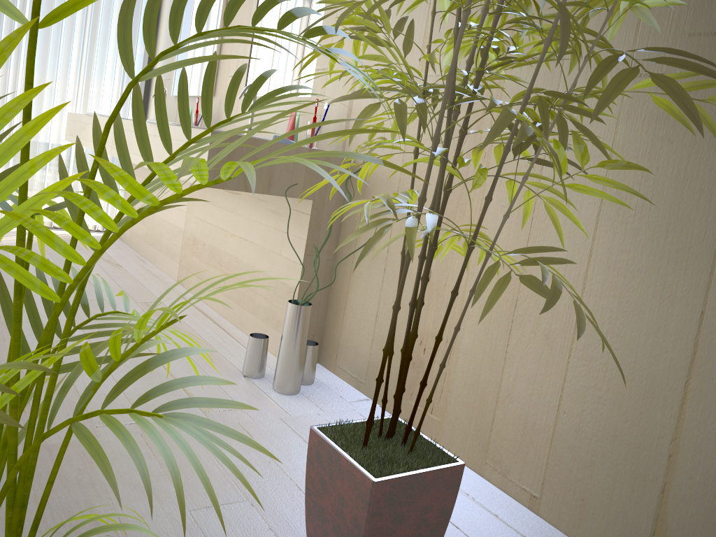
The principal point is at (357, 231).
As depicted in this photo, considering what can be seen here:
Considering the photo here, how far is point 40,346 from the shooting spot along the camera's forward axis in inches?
25.5

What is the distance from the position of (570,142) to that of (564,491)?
81cm

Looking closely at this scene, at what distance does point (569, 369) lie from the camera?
1.43 m

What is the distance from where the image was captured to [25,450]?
672 millimetres

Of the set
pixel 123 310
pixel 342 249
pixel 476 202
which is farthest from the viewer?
pixel 123 310

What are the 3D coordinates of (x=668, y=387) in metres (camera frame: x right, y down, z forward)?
(0.62, 0.31, 1.24)

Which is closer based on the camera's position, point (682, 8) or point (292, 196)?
point (682, 8)

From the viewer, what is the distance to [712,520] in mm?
1157

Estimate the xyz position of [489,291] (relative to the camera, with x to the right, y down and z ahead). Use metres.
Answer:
(0.35, 0.16, 1.64)

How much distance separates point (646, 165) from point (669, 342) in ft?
1.22

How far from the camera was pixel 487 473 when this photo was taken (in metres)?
1.60

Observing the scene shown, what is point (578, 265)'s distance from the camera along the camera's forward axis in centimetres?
143

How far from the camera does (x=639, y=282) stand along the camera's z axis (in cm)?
131

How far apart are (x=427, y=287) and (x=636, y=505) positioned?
0.78 m

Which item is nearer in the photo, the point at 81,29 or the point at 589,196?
the point at 589,196

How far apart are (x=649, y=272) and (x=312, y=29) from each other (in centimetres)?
90

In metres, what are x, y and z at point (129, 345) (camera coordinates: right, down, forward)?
(-0.79, 0.40, 2.15)

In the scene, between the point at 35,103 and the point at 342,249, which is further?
the point at 35,103

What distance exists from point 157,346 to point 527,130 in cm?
64

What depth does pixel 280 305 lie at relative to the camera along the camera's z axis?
2280 mm

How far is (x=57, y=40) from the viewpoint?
12.5 feet

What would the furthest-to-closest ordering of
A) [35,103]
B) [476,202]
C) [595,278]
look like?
[35,103], [476,202], [595,278]

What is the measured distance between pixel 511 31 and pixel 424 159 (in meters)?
0.79
